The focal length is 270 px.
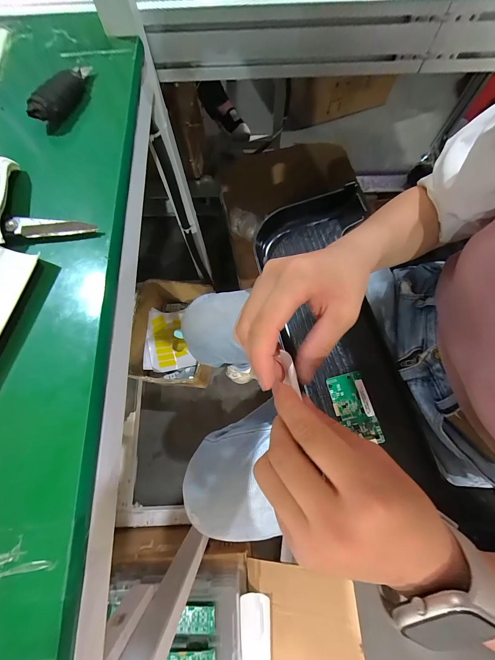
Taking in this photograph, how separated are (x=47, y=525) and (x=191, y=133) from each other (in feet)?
4.373

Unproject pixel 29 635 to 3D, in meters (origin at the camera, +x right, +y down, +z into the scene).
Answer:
(-0.132, 0.185, 0.160)

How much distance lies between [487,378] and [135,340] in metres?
0.896

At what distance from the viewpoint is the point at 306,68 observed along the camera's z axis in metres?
0.400

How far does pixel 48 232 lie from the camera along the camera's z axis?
0.240 m

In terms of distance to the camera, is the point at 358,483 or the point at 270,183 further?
the point at 270,183

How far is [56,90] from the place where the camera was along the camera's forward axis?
27.7 centimetres

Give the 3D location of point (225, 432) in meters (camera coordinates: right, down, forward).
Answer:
(-0.035, 0.164, 0.422)

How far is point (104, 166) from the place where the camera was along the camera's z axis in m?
0.347

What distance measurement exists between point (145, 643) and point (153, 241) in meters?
1.333

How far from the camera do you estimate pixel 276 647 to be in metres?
0.598

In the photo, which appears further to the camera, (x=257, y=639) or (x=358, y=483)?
(x=257, y=639)

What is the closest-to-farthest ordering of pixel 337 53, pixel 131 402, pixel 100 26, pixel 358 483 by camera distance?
pixel 358 483
pixel 100 26
pixel 337 53
pixel 131 402

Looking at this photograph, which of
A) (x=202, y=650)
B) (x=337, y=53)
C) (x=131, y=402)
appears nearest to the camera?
(x=337, y=53)

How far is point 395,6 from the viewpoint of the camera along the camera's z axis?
1.102ft

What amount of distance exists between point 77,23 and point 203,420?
95.0cm

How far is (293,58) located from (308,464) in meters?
0.528

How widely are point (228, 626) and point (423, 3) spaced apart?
105.5cm

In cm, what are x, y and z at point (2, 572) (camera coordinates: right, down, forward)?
(-15.8, 15.6, 17.1)

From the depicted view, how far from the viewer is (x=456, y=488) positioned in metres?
0.318

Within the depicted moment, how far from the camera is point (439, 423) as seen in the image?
323 mm

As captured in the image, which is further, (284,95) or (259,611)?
(284,95)

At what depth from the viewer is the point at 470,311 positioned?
25.0cm
